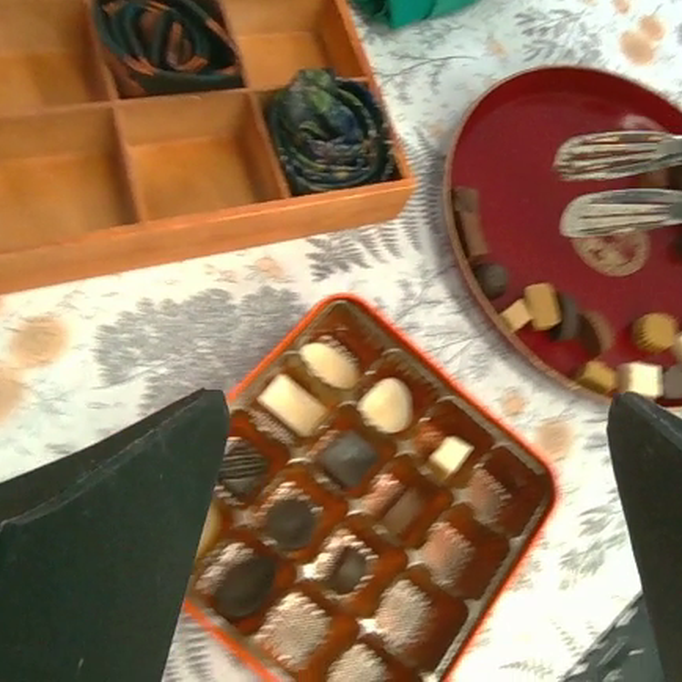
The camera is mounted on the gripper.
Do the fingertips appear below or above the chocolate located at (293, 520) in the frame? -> Above.
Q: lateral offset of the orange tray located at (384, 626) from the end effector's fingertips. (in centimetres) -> 2.3 cm left.
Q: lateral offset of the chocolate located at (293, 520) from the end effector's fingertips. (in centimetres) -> 7.3 cm left.
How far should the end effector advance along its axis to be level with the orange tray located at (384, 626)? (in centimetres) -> 2.8 cm.
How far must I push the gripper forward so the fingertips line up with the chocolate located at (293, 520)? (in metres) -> 0.072 m.
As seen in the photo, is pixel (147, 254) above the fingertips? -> Yes.
